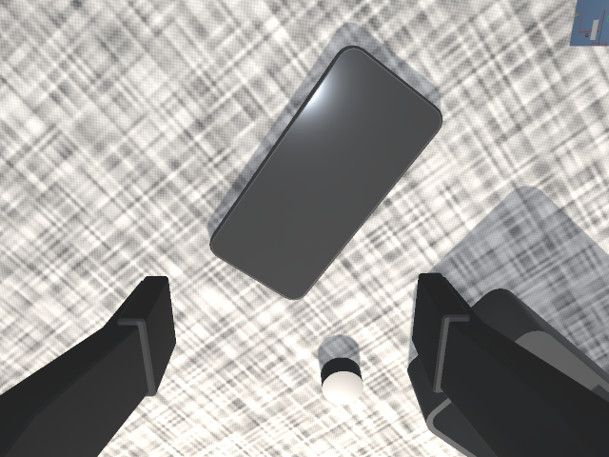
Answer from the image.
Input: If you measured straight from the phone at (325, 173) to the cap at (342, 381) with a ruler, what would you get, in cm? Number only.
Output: 15.1
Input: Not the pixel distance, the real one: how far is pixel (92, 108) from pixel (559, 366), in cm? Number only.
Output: 36.7
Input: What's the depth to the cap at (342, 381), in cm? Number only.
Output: 32.3
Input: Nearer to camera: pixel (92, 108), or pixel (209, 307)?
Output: pixel (92, 108)
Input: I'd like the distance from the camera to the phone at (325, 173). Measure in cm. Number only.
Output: 27.4
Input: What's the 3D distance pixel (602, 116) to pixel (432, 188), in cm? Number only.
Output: 10.8
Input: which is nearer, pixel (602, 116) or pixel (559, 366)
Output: pixel (602, 116)
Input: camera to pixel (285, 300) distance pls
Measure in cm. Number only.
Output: 31.5
